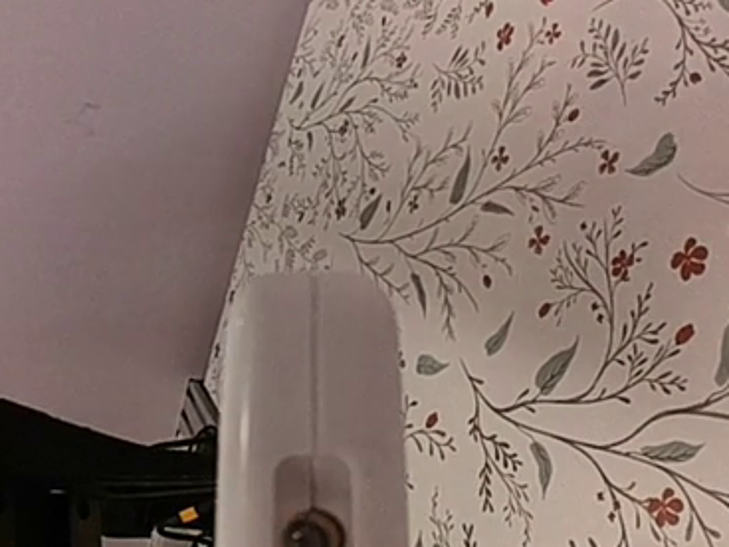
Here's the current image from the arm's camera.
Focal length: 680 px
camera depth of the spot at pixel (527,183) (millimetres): 344
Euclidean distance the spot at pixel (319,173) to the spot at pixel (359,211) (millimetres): 95
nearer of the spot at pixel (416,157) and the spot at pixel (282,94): spot at pixel (416,157)
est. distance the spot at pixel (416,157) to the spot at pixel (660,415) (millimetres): 256
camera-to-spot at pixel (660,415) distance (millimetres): 246
